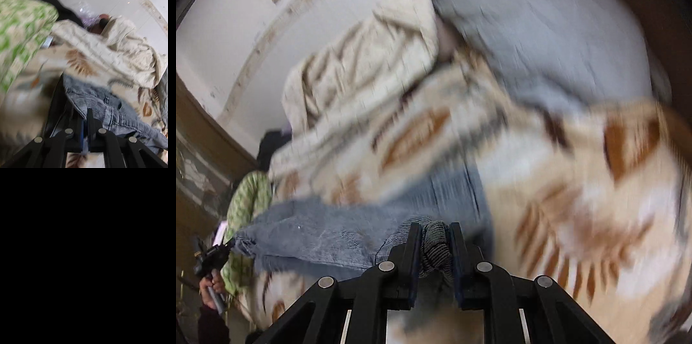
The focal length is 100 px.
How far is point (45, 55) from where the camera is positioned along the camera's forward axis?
0.299m

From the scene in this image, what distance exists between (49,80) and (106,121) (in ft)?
0.625

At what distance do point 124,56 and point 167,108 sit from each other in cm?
52.9

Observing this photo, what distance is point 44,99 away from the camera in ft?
0.699

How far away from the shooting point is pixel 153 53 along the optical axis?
0.608 m

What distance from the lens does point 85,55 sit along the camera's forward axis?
0.427 metres

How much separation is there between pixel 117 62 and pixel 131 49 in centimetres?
18.4

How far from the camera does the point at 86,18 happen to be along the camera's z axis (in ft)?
1.643

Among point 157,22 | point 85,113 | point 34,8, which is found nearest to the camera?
point 85,113

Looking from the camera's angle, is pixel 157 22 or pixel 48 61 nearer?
pixel 48 61

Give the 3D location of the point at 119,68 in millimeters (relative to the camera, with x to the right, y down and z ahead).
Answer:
(175, -76, 469)

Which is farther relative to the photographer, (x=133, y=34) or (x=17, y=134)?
(x=133, y=34)

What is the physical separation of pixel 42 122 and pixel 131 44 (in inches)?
23.95

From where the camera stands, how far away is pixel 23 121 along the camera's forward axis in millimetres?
157

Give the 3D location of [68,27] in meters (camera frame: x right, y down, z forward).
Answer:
(-0.069, -0.246, 0.380)

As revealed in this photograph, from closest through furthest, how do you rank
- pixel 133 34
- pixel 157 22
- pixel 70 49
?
pixel 70 49, pixel 133 34, pixel 157 22

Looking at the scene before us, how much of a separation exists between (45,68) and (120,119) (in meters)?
0.236

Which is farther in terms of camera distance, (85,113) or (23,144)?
(23,144)

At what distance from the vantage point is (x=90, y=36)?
414mm

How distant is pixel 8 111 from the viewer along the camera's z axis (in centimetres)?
14.8

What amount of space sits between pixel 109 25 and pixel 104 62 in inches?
8.08

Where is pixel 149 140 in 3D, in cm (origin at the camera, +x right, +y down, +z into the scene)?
(12.4, 10.7, 13.4)

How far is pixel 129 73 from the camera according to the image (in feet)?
1.613
